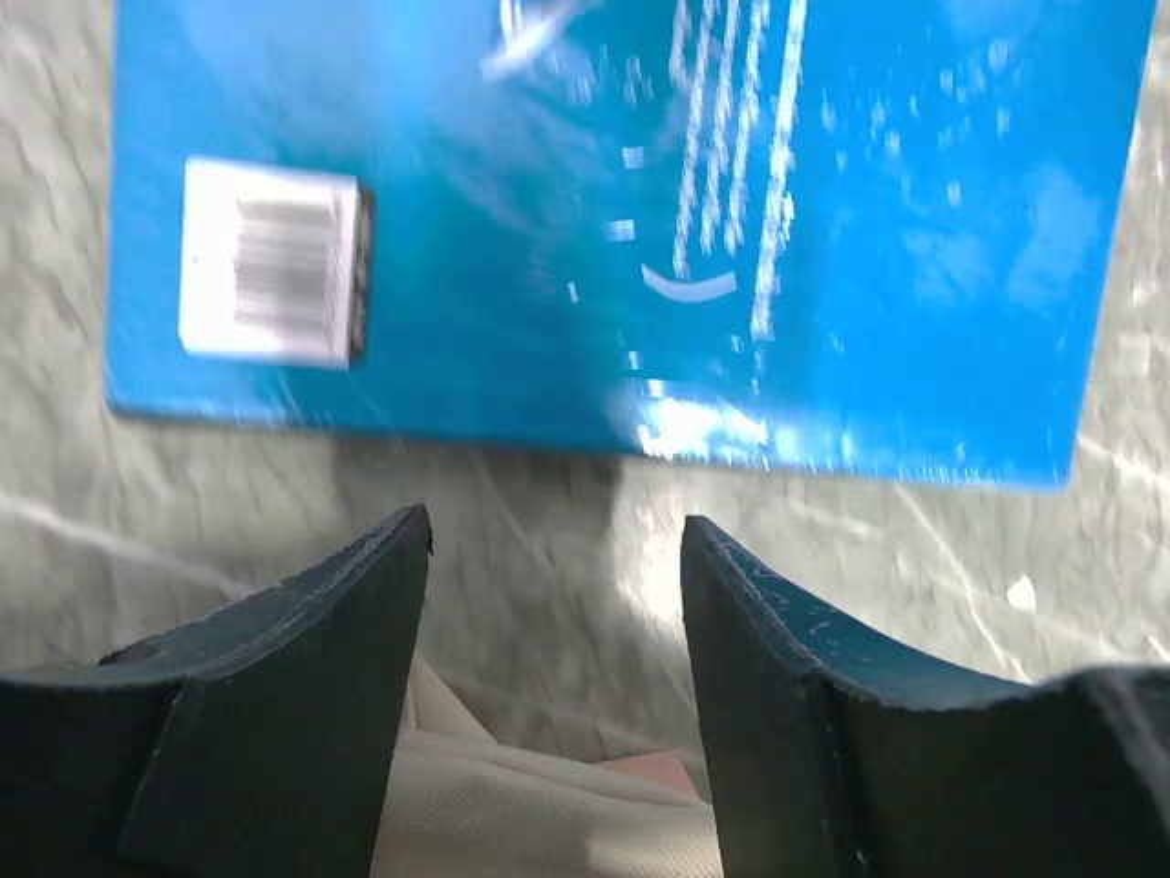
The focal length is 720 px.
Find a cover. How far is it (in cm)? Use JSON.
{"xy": [744, 233], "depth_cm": 15.2}
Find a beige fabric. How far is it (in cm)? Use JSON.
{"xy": [478, 809], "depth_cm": 17.3}
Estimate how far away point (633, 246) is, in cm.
14.8
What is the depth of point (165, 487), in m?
0.166
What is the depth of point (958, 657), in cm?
20.6
